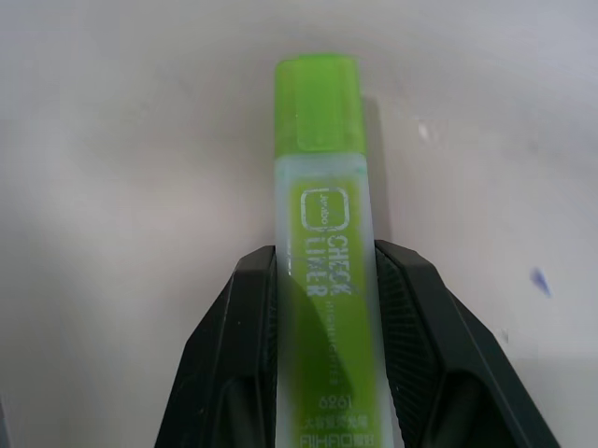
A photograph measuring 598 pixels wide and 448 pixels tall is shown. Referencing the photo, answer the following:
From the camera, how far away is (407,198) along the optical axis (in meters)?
0.107

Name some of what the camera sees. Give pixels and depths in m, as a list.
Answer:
- green marker (320,225): 0.084 m

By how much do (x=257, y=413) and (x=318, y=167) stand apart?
0.175 feet

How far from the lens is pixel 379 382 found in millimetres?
77

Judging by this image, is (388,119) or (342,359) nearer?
(342,359)

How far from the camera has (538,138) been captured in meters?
0.110

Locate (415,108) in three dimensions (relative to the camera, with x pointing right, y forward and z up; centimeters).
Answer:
(3.7, 11.2, 3.5)

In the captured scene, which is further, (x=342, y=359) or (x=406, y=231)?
(x=406, y=231)

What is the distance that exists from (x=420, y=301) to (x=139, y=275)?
0.075 m

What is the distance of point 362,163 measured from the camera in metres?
0.089

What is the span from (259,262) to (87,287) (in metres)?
0.055

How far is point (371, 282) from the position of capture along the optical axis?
8.2 centimetres

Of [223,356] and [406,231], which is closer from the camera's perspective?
[223,356]

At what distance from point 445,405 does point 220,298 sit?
0.140ft

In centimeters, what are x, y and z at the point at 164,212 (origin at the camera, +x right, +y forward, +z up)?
(-3.7, 10.6, 0.3)

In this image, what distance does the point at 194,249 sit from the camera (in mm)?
104

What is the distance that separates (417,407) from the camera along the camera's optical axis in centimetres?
6.4

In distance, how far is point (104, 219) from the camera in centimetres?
10.6
